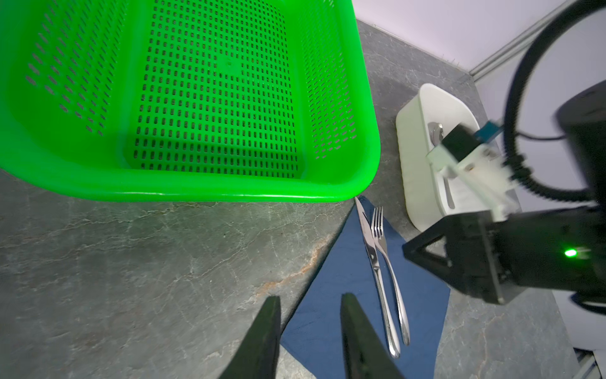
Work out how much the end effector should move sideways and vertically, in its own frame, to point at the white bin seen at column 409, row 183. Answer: right 16.7 cm, down 6.0 cm
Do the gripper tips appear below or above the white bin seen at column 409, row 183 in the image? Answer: below
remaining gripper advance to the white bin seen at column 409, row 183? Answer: approximately 24.1 cm
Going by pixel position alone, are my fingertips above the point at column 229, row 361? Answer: yes
